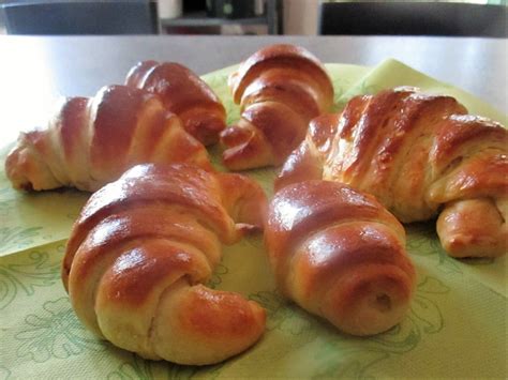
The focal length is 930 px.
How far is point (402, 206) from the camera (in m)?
0.45
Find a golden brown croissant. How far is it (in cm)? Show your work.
Position in the image: (165, 262)
Edge pixels: (163, 166), (165, 359)
Size in pixels = √((165 − 163)² + (359 − 166)²) = 193 px
Actual size ≈ 8.0 cm
Depth = focal length × actual size ÷ size in pixels = 930 × 8.0 ÷ 193 = 38.5 cm
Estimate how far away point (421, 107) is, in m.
0.46
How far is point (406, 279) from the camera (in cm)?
38.3
